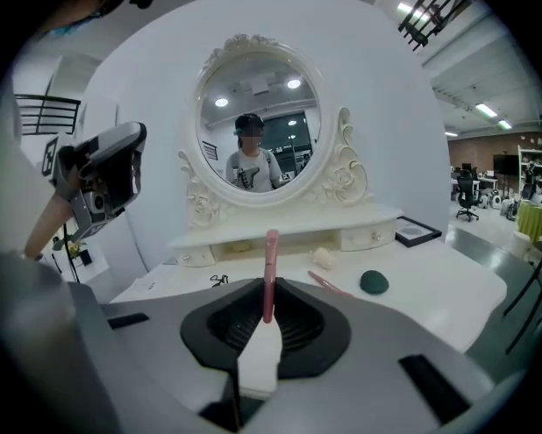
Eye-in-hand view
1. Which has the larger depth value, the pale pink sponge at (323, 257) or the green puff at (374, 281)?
The pale pink sponge lies farther out.
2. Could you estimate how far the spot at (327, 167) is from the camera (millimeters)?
370 millimeters or so.
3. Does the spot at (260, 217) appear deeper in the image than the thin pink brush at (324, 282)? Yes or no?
yes
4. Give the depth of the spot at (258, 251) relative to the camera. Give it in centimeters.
It's 44.7 centimeters away.
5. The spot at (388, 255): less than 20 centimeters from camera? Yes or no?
no
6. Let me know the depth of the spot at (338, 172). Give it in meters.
Close to 0.367 meters.
